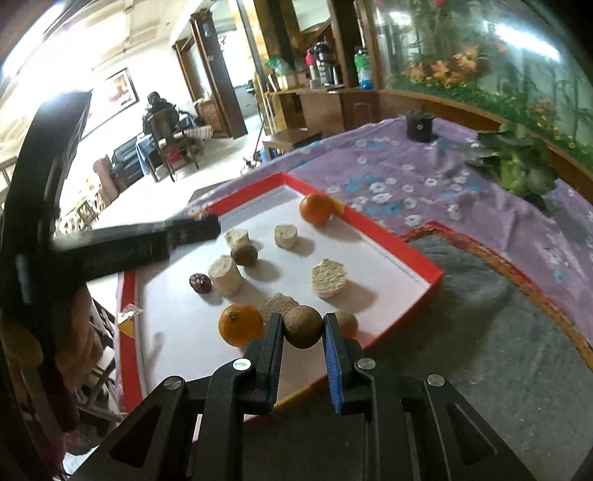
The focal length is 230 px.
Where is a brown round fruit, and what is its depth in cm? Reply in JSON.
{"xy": [303, 326], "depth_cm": 11.2}
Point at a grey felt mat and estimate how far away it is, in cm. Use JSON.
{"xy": [482, 355], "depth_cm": 12.4}
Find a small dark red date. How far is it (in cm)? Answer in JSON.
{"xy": [200, 283], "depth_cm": 20.5}
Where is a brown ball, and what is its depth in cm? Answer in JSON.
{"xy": [244, 255], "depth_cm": 21.3}
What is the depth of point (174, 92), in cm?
299.9
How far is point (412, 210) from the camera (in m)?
0.249
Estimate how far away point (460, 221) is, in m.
0.221
